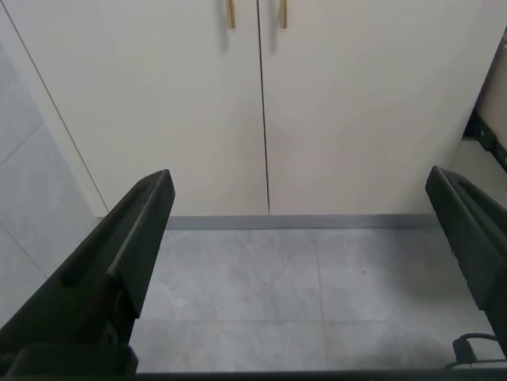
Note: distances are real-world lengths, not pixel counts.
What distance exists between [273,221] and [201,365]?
0.432 m

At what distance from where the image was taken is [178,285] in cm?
92.5

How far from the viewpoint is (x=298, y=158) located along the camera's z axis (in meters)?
0.782

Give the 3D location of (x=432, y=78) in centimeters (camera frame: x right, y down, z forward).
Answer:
(34.3, -21.4, 63.3)

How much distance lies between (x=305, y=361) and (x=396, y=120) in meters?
0.562

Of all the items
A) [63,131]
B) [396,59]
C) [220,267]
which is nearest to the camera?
[396,59]

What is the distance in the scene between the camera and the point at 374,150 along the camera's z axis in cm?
75.3

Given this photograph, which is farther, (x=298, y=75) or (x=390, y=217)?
(x=390, y=217)

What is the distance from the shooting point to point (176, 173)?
2.698 feet

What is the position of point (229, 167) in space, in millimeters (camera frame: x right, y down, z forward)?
(-53, -53, 811)

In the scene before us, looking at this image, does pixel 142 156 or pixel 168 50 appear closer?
pixel 168 50

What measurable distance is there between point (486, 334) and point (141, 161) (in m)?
0.889

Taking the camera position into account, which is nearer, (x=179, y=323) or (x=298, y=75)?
(x=298, y=75)

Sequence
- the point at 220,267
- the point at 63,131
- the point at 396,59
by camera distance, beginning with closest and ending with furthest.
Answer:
the point at 396,59
the point at 63,131
the point at 220,267

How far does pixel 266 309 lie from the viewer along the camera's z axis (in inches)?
33.55

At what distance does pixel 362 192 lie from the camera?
84.5 cm

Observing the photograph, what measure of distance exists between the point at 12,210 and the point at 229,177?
1.417ft

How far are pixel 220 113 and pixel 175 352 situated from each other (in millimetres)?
545

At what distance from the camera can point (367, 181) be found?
32.35 inches

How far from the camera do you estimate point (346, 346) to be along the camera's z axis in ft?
2.519

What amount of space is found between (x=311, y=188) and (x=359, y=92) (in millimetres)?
269

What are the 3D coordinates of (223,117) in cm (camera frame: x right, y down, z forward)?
(-6.0, -15.0, 71.9)

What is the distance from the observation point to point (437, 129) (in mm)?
708
